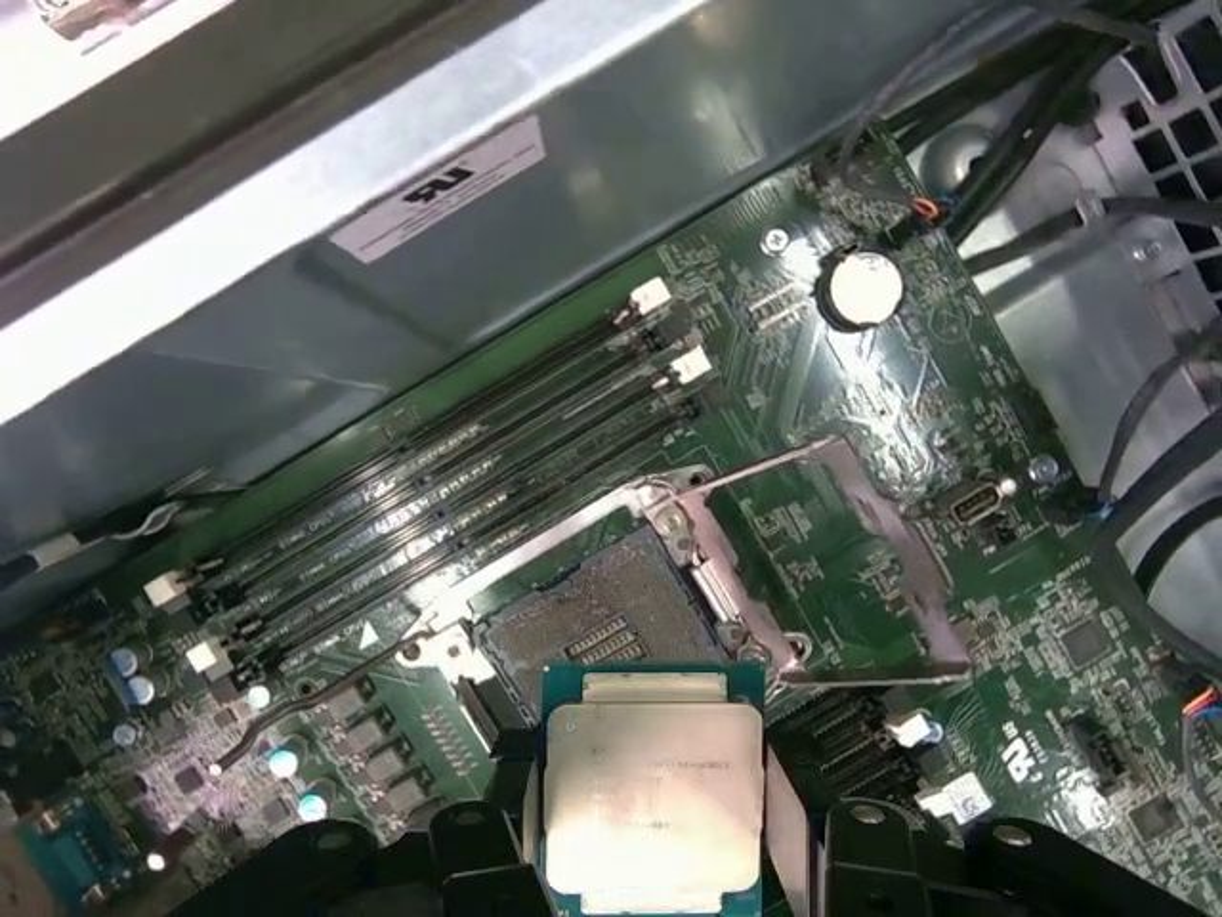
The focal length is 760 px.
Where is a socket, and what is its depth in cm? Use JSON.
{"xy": [602, 619], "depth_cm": 21.5}
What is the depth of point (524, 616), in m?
0.214
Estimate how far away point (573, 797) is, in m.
0.143
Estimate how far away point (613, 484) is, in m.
0.215
